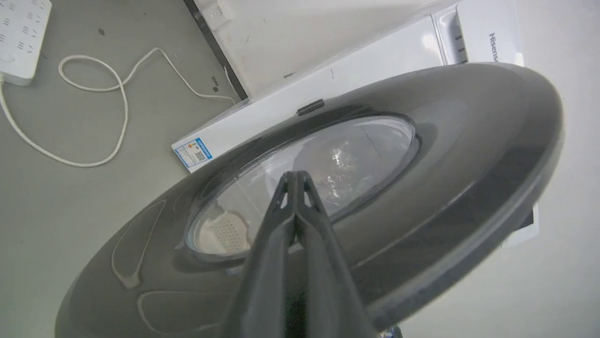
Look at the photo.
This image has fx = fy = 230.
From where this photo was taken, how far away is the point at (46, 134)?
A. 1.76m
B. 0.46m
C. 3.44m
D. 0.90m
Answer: B. 0.46m
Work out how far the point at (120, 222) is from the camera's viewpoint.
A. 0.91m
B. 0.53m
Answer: B. 0.53m
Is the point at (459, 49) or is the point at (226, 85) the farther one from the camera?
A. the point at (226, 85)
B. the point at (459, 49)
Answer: A. the point at (226, 85)
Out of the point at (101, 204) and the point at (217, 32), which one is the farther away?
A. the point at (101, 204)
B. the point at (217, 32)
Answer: B. the point at (217, 32)
